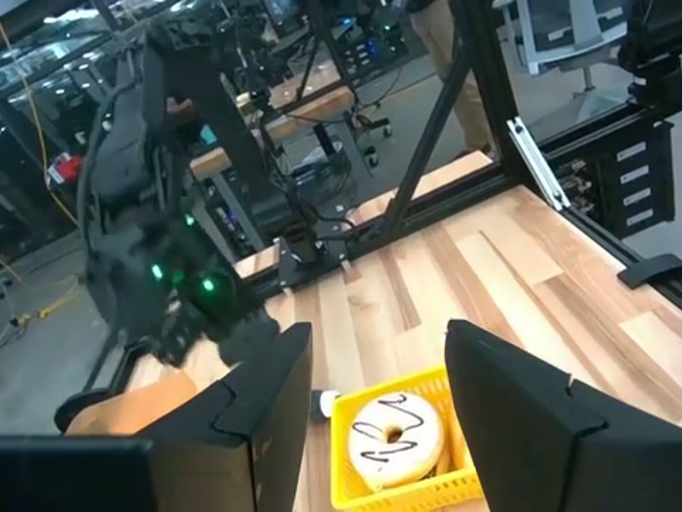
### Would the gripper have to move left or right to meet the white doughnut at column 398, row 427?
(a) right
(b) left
a

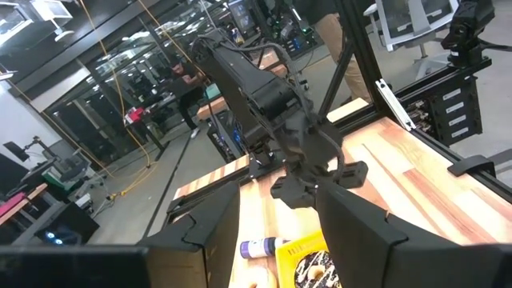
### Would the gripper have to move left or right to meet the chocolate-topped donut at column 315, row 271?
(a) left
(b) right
b

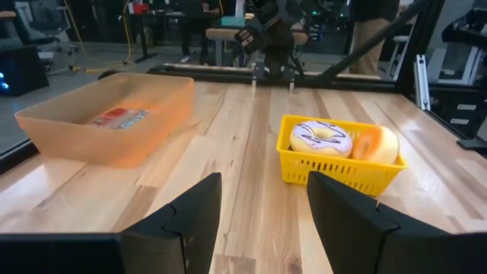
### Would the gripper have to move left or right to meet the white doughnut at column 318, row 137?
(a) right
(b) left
a

